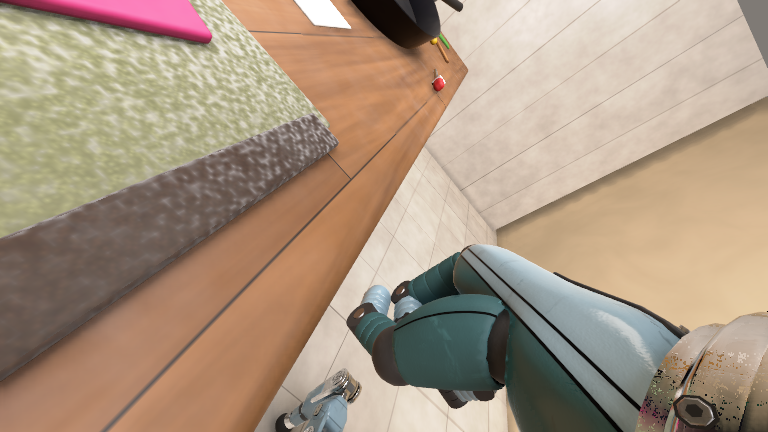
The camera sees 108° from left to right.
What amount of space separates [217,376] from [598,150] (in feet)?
9.288

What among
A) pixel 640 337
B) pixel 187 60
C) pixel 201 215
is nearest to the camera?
pixel 640 337

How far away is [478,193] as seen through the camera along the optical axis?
2709mm

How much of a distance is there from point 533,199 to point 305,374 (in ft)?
8.023

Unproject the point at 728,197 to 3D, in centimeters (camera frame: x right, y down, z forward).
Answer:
(191.1, -10.3, 156.1)

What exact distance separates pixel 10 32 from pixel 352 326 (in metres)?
0.161

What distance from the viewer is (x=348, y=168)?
0.215 meters

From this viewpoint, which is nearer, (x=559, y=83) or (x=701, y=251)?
(x=701, y=251)

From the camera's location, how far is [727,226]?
1.453 m

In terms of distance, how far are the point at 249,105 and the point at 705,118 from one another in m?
2.983

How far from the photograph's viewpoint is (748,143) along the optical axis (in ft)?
5.663

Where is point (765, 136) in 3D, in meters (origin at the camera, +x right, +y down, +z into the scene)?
(2.283, -0.476, 1.684)

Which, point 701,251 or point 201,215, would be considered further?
point 701,251

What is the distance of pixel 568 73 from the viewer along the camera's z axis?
2.049 m

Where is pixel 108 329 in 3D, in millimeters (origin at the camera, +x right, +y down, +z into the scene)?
(-82, 34, 83)

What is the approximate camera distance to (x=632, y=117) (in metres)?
2.068

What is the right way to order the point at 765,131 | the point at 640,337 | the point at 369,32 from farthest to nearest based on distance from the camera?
1. the point at 765,131
2. the point at 369,32
3. the point at 640,337

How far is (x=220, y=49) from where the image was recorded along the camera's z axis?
0.169 meters

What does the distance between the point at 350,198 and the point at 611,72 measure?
2603mm

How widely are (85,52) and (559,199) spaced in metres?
3.057

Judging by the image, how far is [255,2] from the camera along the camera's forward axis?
0.775ft

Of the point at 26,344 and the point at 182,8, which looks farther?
the point at 182,8

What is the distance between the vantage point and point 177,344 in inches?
3.66
